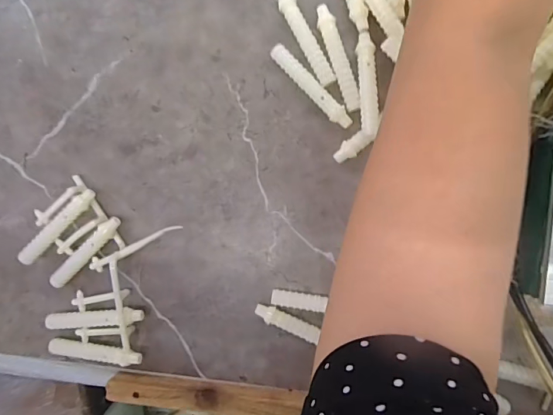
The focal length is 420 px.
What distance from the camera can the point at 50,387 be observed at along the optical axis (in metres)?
0.591

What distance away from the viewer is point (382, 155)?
213mm

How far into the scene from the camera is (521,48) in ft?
0.702

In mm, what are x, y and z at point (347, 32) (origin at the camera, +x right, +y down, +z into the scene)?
(61, -152, 366)

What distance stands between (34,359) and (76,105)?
0.853 ft

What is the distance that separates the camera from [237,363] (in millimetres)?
389

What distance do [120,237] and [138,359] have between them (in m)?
0.116

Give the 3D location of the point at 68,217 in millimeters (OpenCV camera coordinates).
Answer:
(-193, 9, 373)

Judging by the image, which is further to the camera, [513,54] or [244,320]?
[244,320]

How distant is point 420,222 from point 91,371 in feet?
1.245

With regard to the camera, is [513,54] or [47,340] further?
[47,340]

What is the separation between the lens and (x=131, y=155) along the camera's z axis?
1.283 feet

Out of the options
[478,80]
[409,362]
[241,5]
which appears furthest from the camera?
[241,5]

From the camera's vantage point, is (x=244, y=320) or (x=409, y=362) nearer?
(x=409, y=362)

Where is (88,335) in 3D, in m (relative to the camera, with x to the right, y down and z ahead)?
(-0.181, 0.123, 0.388)

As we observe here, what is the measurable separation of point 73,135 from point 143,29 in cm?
12.4

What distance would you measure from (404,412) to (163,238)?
0.290 metres

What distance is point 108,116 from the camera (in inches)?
15.51

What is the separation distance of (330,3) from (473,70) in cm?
20.4

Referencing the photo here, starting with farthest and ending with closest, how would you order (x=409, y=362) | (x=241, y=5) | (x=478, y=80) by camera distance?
(x=241, y=5) → (x=478, y=80) → (x=409, y=362)

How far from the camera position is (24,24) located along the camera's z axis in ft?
1.290

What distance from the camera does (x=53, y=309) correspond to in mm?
399

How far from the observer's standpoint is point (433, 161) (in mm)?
193
